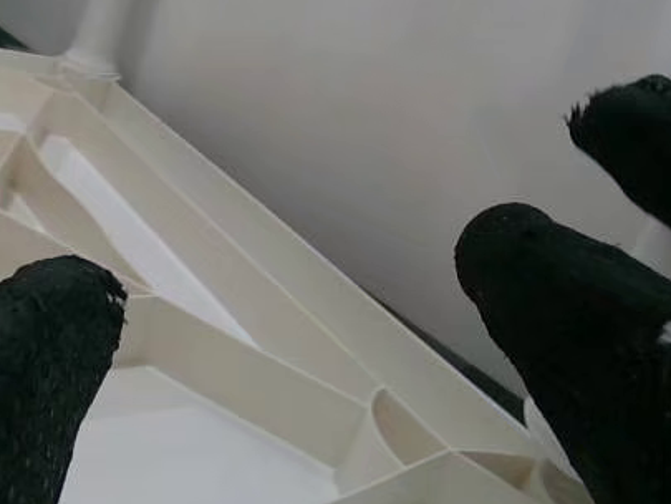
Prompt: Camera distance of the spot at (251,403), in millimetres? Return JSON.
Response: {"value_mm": 280}

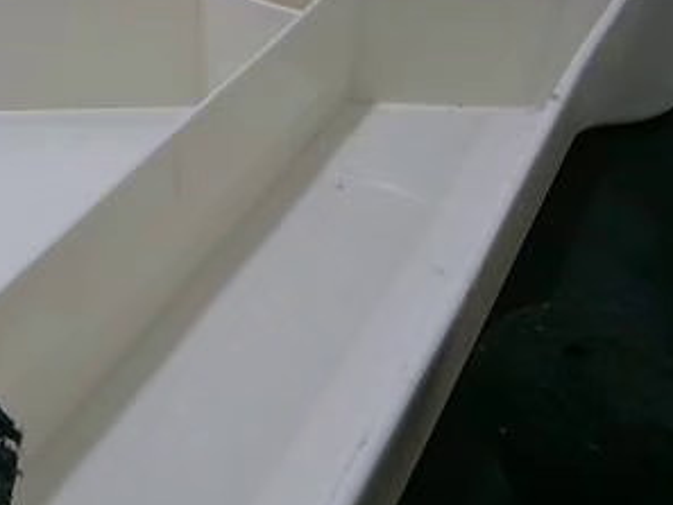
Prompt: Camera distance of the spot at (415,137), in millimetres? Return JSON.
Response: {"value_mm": 221}

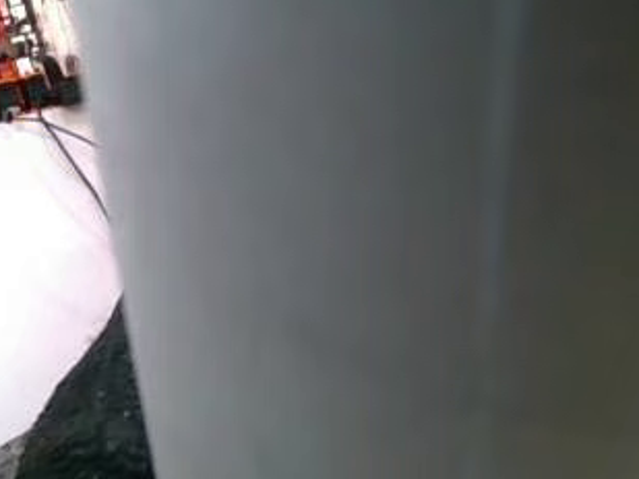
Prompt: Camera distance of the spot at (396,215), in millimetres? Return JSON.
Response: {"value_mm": 50}

